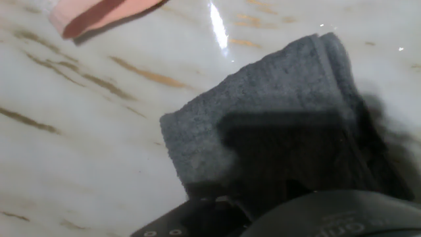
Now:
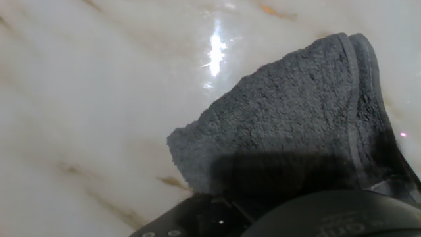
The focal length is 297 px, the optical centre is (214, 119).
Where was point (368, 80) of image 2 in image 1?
moved
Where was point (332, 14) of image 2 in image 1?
out of view
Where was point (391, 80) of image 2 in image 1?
out of view
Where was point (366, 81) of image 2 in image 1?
moved
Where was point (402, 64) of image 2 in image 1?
out of view
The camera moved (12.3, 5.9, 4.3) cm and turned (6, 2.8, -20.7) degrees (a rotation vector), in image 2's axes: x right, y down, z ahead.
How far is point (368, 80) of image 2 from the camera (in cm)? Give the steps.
In image 1: it moved, so can't triangulate
Estimated depth ≈ 18.8 cm
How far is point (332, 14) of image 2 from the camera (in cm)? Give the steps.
In image 1: out of view, so can't triangulate
Estimated depth ≈ 21.6 cm
